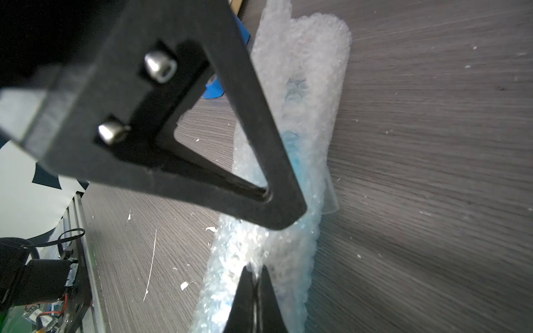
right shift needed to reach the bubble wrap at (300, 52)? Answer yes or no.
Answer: Yes
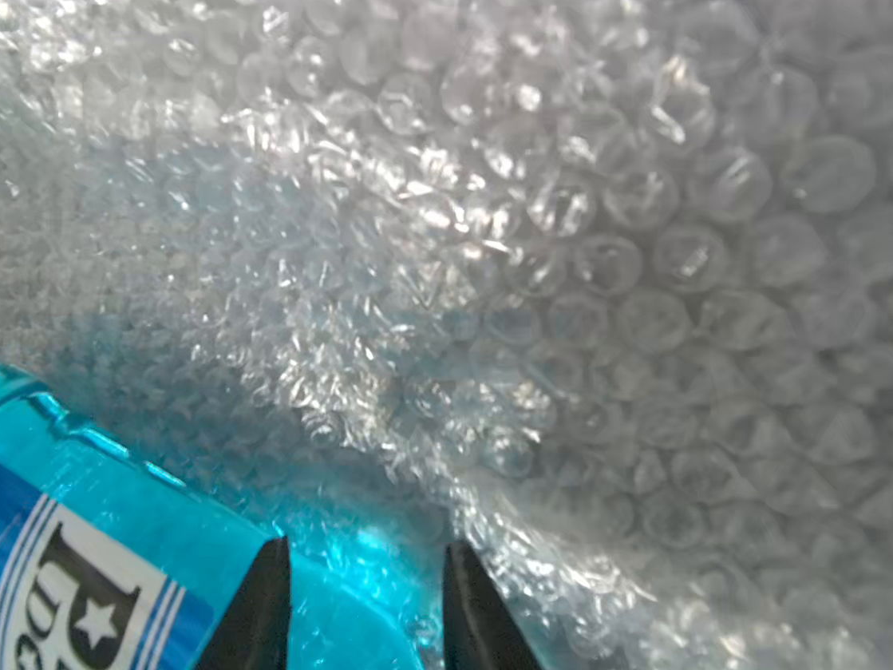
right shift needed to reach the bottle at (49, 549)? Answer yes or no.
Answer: No
